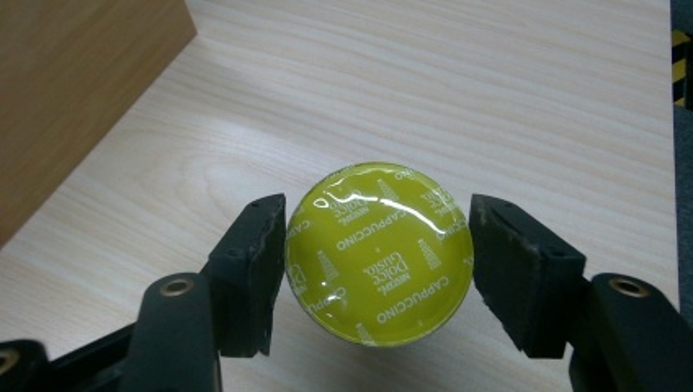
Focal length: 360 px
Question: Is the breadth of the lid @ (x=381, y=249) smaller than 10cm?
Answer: yep

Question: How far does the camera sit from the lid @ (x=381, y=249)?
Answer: 8cm

